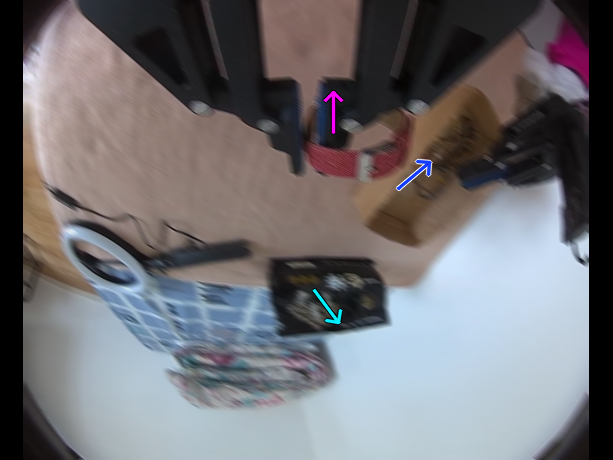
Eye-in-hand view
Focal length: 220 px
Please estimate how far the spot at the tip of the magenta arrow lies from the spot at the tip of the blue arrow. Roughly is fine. They're about 0.31 m apart.
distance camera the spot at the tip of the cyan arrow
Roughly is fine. Roughly 0.37 m from the viewpoint.
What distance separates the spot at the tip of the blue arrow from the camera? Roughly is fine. It's roughly 0.30 m from the lens.
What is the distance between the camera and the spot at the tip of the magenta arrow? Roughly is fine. Roughly 0.06 m from the viewpoint.
